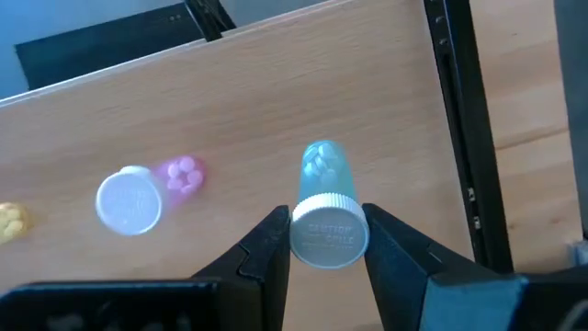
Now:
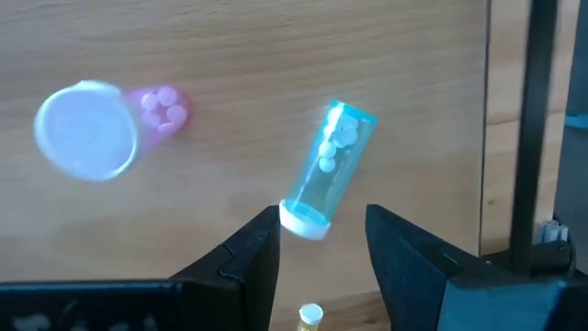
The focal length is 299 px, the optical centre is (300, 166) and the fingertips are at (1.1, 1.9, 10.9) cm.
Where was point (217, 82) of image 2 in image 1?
[224, 149]
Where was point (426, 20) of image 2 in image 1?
[386, 81]
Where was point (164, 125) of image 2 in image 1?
[186, 187]
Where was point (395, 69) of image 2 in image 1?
[367, 122]
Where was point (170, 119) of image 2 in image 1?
[190, 182]
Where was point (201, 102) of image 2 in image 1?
[213, 166]
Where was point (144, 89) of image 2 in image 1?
[170, 161]
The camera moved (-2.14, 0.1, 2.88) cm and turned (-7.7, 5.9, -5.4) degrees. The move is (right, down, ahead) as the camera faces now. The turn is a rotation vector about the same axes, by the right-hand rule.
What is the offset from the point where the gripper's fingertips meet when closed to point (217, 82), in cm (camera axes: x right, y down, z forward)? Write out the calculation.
Same point in image 1: (224, 149)
Lens distortion: small
Without the rotation = (224, 149) rotated by (7.7, -5.9, 5.4) degrees = (192, 98)
Parallax in x = 192 − 217 = -25 px
Pixels from centre = 192 − 300 = -108 px
Depth = (focal length × move right − pixels from centre × move ahead) ÷ parallax = (299 × (-2.14) − (-108) × 2.88) ÷ (-25) = (-639.86 − (-311.04)) ÷ (-25) = -328.82 ÷ (-25) = 13.2 cm
Right of the camera = (x − centre x) × depth ÷ focal length = (217 − 300) × 13.2 ÷ 299 = -3.7 cm
Down from the camera = (y − centre y) × depth ÷ focal length = (82 − 166) × 13.2 ÷ 299 = -3.7 cm
From the fingertips = (right, down, depth) − fingertips = (-3.7, -3.7, 13.2) − (1.1, 1.9, 10.9) = (-4.8, -5.6, 2.3) cm
Between the fingers? no
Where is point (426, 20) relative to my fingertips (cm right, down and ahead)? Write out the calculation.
Same point in image 1: (386, 81)
Lens distortion: small
Without the rotation = (386, 81) rotated by (7.7, -5.9, 5.4) degrees = (366, 46)
Parallax in x = 366 − 426 = -60 px
Pixels from centre = 366 − 300 = 66 px
Depth = (focal length × move right − pixels from centre × move ahead) ÷ parallax = (299 × (-2.14) − 66 × 2.88) ÷ (-60) = (-639.86 − 190.08) ÷ (-60) = -829.94 ÷ (-60) = 13.8 cm
Right of the camera = (x − centre x) × depth ÷ focal length = (426 − 300) × 13.8 ÷ 299 = 5.8 cm
Down from the camera = (y − centre y) × depth ÷ focal length = (20 − 166) × 13.8 ÷ 299 = -6.7 cm
From the fingertips = (right, down, depth) − fingertips = (5.8, -6.7, 13.8) − (1.1, 1.9, 10.9) = (4.7, -8.6, 2.9) cm
Between the fingers? no
